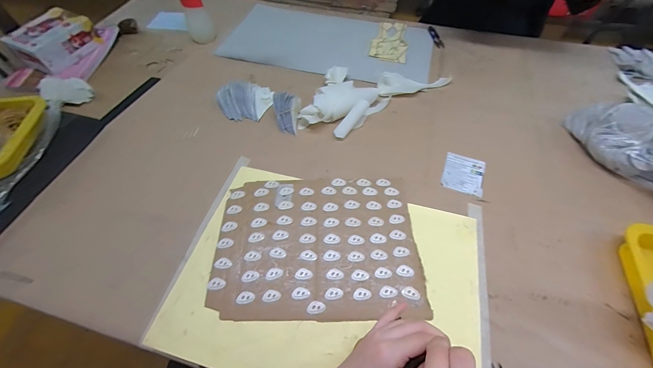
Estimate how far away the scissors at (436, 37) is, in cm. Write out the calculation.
Edges: (429, 26), (442, 48)
True size parallel to the image plane ≈ 7.5 cm
Size in pixels = √((442 − 429)² + (48 − 26)²) = 26 px
Focal length ≈ 270 px
Depth = focal length × true size / size in pixels = 270 × 7.5 / 26 = 77.9 cm
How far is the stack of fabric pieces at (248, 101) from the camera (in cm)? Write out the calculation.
Edges: (216, 101), (273, 101)
True size parallel to the image plane ≈ 12.7 cm
Size in pixels = 273 − 216 = 57 px
Depth = focal length × true size / size in pixels = 270 × 12.7 / 57 = 60.2 cm
